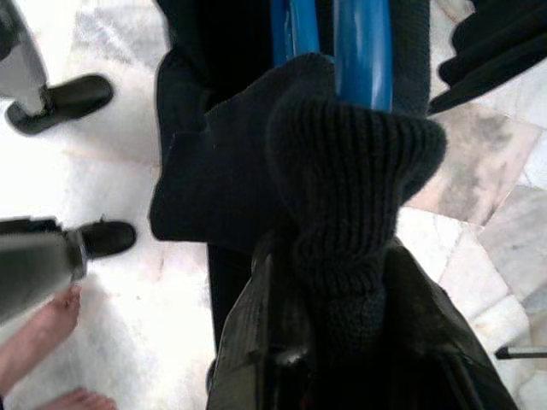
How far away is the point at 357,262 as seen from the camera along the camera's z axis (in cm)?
6.2

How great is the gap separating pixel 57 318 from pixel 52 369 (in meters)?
0.18

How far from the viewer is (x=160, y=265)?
0.71 m

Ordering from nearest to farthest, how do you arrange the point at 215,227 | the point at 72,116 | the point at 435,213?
the point at 215,227 < the point at 72,116 < the point at 435,213

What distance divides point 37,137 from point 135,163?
18.2cm

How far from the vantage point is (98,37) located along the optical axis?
2.259 ft

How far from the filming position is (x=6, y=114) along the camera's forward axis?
0.61 m

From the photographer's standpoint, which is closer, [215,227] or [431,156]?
[431,156]

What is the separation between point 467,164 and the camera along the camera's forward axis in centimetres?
90.1

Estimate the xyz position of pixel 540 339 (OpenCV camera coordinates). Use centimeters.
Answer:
(73.3, 38.4, 94.6)

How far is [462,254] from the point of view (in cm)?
89.4

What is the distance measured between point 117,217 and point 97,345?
0.854 ft

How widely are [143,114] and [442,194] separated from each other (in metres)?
0.74

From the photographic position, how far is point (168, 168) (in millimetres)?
144

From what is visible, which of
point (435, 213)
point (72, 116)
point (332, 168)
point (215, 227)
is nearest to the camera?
point (332, 168)

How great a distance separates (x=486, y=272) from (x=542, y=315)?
8.65 inches

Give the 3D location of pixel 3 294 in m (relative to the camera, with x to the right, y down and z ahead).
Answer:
(-0.213, 0.074, 0.270)

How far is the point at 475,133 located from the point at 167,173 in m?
0.97

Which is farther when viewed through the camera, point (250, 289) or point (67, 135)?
point (67, 135)

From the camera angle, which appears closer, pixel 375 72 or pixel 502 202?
pixel 375 72

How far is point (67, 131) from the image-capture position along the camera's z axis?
669 millimetres

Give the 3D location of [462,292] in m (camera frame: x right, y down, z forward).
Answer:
(0.491, 0.241, 0.893)

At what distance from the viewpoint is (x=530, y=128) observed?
37.32 inches
